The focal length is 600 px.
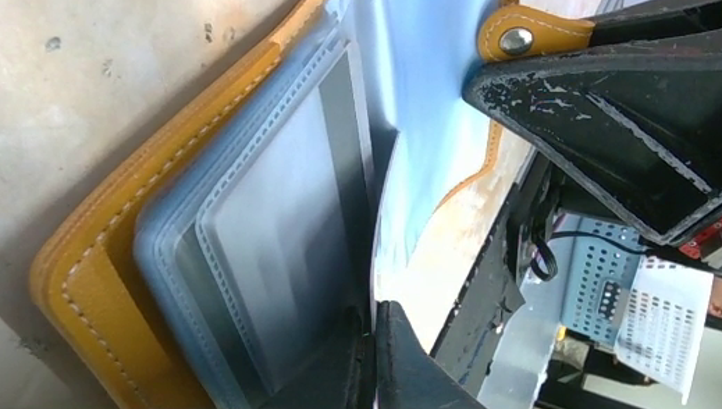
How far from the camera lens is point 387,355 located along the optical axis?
104 mm

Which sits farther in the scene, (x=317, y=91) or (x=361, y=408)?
(x=317, y=91)

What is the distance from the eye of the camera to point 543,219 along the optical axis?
39.2 centimetres

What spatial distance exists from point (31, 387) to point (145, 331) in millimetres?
17

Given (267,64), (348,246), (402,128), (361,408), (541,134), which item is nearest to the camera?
(361,408)

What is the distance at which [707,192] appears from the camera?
17.7 centimetres

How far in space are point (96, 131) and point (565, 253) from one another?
2.491 ft

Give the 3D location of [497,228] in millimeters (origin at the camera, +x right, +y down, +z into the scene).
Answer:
(77, 14, 340)

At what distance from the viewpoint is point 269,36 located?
111 mm

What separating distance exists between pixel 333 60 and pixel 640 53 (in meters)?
0.10

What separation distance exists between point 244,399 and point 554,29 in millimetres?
137

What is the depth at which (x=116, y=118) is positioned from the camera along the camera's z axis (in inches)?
3.41

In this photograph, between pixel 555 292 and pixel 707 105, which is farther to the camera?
pixel 555 292

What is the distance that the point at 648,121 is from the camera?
0.589ft

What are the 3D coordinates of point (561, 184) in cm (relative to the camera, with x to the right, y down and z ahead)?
(13.8, -1.4, 41.2)

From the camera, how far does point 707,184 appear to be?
17.6 centimetres

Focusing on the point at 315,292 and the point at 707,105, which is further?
the point at 707,105

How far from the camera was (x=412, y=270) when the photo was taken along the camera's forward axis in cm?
22.5

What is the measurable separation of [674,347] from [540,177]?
54.4cm

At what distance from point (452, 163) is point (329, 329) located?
3.85 inches

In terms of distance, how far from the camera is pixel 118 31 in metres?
0.08

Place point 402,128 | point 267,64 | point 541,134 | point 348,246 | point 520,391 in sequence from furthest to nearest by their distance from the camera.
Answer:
1. point 520,391
2. point 541,134
3. point 402,128
4. point 348,246
5. point 267,64

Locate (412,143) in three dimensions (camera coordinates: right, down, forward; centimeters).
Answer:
(1.5, -1.7, 17.1)
